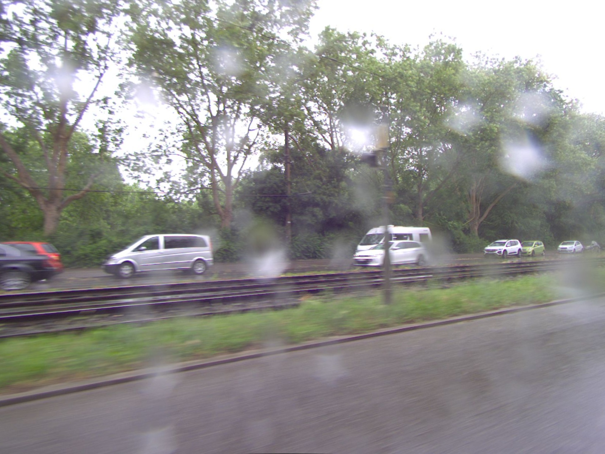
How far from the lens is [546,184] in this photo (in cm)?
4011

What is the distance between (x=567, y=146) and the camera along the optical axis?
144ft

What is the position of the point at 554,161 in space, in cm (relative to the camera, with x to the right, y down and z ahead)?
(2900, -726, 4409)

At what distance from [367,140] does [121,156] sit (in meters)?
24.5

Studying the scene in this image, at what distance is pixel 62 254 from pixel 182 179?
2244cm

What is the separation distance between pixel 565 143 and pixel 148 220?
46281mm

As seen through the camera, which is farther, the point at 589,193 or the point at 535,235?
the point at 589,193

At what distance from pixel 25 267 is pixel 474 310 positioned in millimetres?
11939

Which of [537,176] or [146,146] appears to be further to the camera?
[537,176]

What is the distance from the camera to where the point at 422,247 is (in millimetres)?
21601

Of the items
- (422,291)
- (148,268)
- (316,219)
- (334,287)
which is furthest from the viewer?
(316,219)

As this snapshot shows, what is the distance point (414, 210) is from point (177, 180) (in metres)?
23.8

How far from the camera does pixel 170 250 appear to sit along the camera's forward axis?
16680mm

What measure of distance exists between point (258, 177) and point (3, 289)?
65.2 ft

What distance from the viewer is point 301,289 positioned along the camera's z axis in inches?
360

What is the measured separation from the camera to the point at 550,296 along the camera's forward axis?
28.3ft

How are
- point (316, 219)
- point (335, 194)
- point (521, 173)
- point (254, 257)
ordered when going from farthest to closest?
point (521, 173), point (316, 219), point (335, 194), point (254, 257)

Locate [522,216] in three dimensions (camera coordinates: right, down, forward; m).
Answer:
(25.97, -1.19, 44.92)

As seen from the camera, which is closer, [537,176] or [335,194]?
[335,194]

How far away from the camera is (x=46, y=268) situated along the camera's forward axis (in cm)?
1104

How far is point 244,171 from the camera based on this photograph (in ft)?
93.3

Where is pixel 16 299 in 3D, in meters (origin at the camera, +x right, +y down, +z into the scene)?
(-5.63, 1.36, 7.12)

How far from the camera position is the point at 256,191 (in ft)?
89.7
